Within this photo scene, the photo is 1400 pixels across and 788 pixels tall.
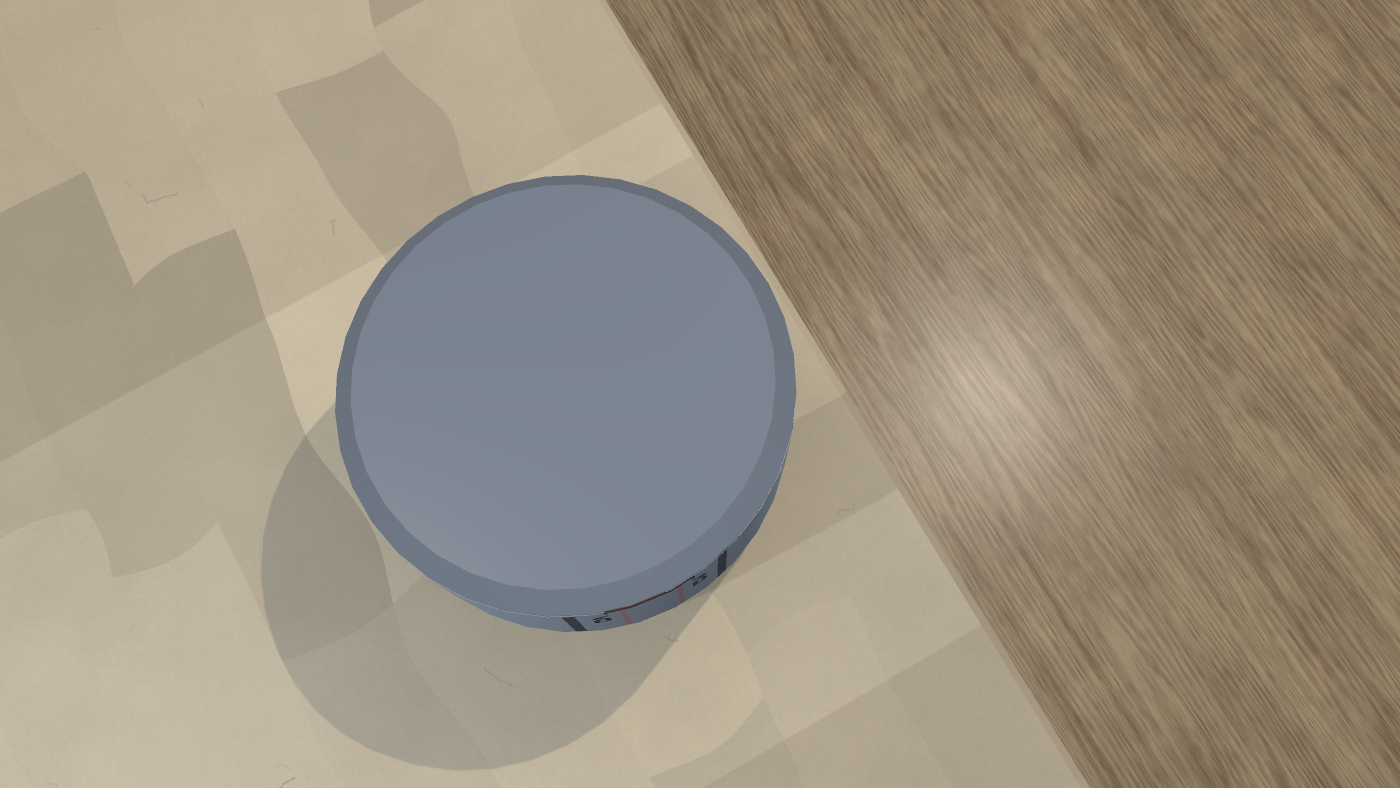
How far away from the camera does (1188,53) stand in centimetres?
122.6

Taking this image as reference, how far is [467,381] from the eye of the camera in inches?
8.61

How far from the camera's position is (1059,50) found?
1229 millimetres

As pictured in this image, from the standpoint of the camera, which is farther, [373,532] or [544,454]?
[373,532]

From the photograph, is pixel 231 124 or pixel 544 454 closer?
pixel 544 454

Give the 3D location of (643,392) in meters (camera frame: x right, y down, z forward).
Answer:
(-0.010, 0.000, 0.218)

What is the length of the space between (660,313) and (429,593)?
0.247ft

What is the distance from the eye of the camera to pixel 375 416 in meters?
0.217

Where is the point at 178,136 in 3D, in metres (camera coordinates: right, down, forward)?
(-0.118, -0.058, 0.273)

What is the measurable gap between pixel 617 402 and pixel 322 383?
0.076 m

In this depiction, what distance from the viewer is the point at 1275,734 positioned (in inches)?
40.65

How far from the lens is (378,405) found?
0.218 metres

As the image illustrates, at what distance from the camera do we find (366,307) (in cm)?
22.5

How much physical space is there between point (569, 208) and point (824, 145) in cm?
100.6

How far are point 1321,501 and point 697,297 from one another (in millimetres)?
1040

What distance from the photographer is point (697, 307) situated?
22.2cm

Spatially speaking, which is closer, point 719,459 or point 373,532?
point 719,459
